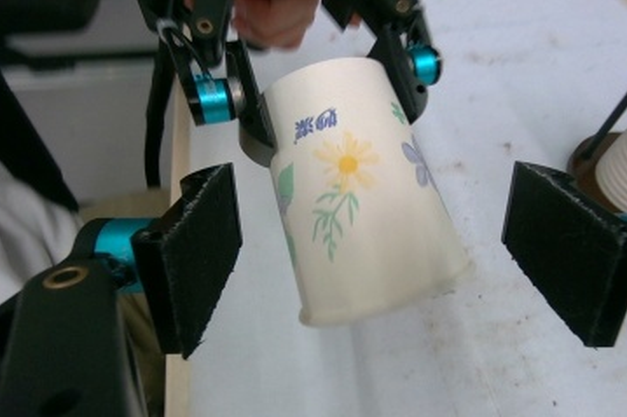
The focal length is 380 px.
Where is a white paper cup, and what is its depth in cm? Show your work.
Location: (376, 250)
Opposite edges: (313, 64), (390, 307)
Size in pixels = √((390 − 313)² + (307 − 64)²) = 255 px
True size ≈ 8.4 cm
Depth = focal length × true size ÷ size in pixels = 380 × 8.4 ÷ 255 = 12.5 cm
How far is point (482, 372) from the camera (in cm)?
21.7
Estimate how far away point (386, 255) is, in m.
0.11
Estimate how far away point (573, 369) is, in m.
0.22
